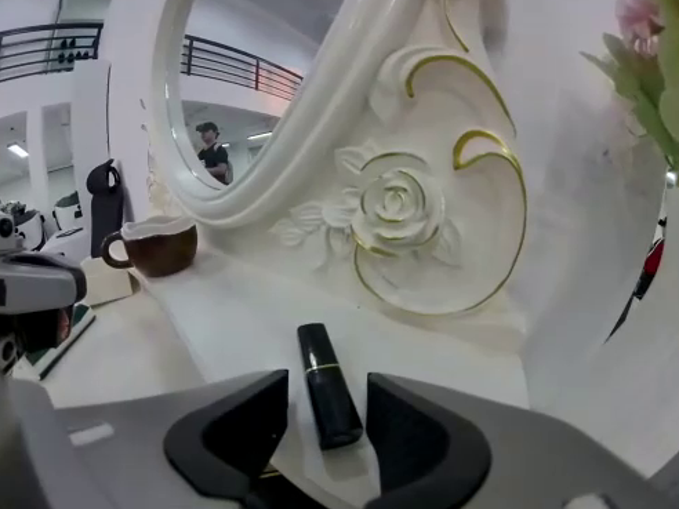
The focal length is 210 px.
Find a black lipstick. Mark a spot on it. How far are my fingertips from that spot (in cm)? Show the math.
Where the fingertips would meet: at (314, 370), depth ≈ 10.7 cm
Black lipstick: at (329, 388), depth ≈ 9.5 cm
Ahead = object depth − fingertip depth = 9.5 − 10.7 = -1.2 cm
Right of the fingertips ≈ 0.8 cm
Down from the fingertips ≈ 0.5 cm
Straight-line distance = √(ahead² + right² + down²) = √((-1.2)² + 0.8² + 0.5²) = 1.5 cm
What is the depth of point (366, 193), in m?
0.13
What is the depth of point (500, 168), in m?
0.09
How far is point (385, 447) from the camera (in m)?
0.07
